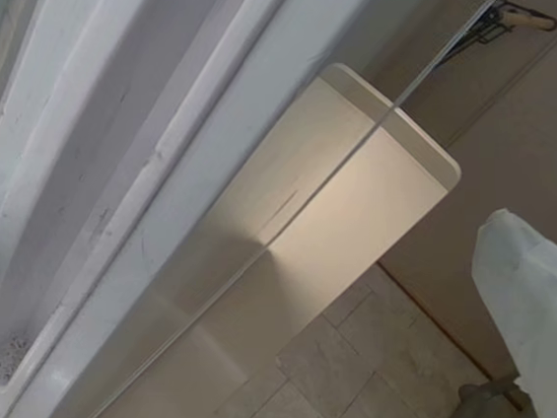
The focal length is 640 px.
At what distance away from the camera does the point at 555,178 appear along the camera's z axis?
5.228ft

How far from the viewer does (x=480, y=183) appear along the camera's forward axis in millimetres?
1670

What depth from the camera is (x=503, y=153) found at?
1.625m

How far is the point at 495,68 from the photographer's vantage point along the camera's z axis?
156.8 cm

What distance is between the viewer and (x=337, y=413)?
61.22 inches
